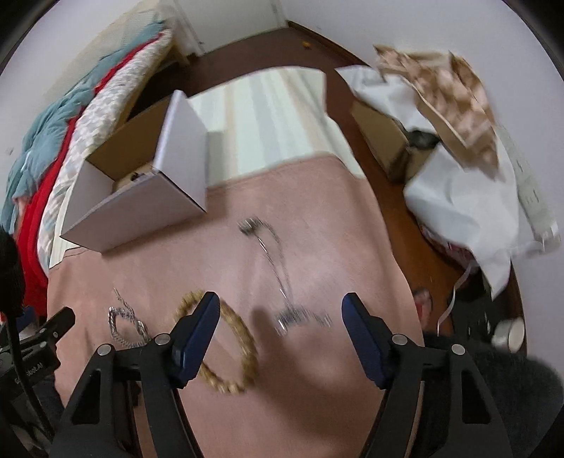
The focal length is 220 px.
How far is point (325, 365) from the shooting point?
0.130m

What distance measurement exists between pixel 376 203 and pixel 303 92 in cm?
17.5

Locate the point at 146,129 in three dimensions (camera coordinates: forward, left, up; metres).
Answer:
(0.200, 0.161, 0.133)

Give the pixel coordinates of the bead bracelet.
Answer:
(228,349)

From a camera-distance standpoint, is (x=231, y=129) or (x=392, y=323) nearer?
(x=392, y=323)

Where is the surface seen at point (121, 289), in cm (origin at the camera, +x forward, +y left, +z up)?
(19.0, 17.6, -5.5)

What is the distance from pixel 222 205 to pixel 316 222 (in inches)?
3.38

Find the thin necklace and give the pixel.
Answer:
[278,275]

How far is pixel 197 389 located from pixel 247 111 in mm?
299

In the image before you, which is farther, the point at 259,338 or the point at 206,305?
the point at 259,338

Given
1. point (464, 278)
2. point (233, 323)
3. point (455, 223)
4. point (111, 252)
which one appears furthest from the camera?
point (464, 278)

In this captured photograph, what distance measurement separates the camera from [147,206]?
0.527 ft

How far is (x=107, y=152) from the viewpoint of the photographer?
0.672ft

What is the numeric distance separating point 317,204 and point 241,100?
192mm

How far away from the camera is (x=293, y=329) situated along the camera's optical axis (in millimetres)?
144

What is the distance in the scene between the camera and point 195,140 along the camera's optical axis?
196 mm

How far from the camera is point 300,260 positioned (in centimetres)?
15.9

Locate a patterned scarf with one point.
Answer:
(451, 92)

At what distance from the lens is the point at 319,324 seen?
0.462 feet

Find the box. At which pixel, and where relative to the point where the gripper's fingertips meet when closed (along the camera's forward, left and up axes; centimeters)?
(140,201), offset (2.1, 11.6, 6.8)

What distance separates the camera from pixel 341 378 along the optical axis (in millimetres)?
124
